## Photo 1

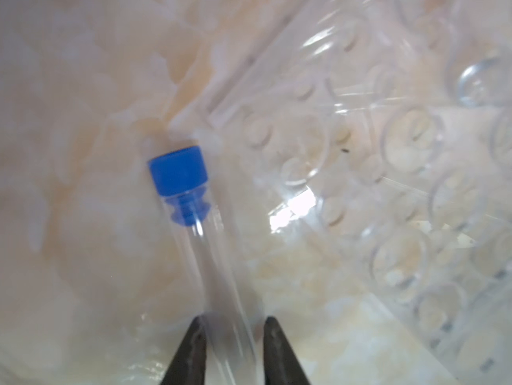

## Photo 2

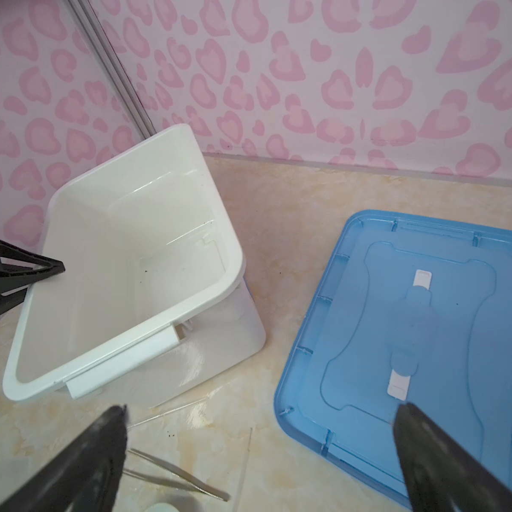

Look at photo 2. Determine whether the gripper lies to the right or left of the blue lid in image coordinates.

left

